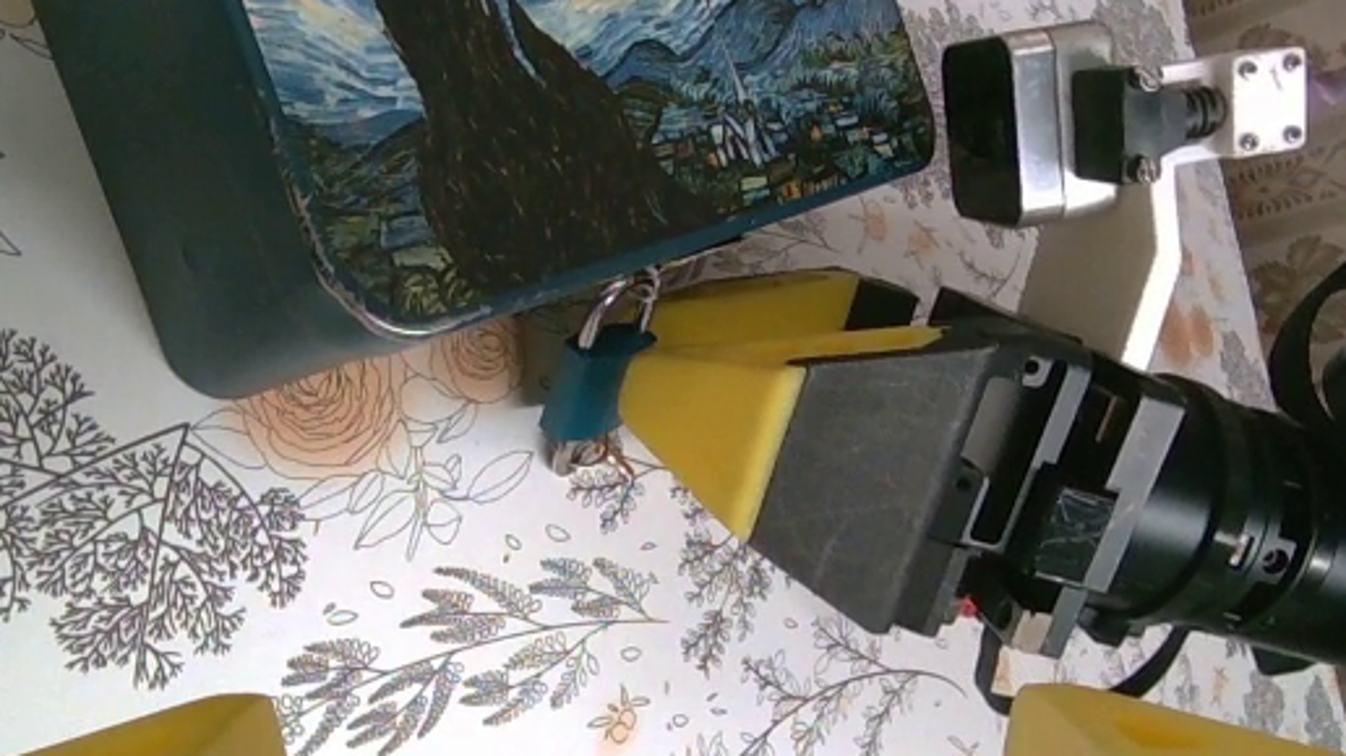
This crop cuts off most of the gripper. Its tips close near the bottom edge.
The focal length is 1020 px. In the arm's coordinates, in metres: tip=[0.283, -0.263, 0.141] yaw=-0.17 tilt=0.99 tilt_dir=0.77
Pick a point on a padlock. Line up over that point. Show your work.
Padlock: pixel (588, 387)
Where the gripper would land: (184, 703)
Gap right in the picture ≈ 0.072 m
Gap up in the picture ≈ 0.065 m
Picture right, in the arm's axes = (cos(yaw), sin(yaw)) = (cos(-0.17), sin(-0.17)) = (0.986, -0.169)
Picture up, in the arm's axes = (-sin(yaw), cos(yaw)) = (0.169, 0.986)
Move = gap right · picture right + gap up · picture up = 0.072 · (0.986, -0.169) + 0.065 · (0.169, 0.986) = (0.082, 0.052) m
Goal = tip + move = (0.283, -0.263) + (0.082, 0.052) = (0.365, -0.211) m
Length of the move = √(0.082² + 0.052²) = 0.097 m
Lined up to begin with (within 0.02 m)? 0.097 ≥ 0.02, so no
